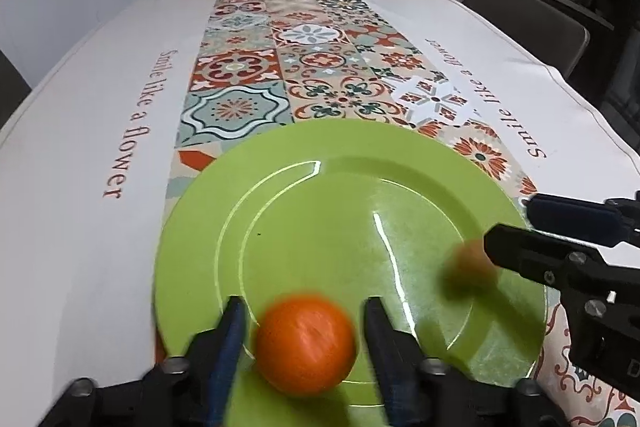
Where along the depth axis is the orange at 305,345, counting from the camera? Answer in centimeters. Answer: 8.7
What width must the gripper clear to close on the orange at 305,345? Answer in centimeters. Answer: 3.1
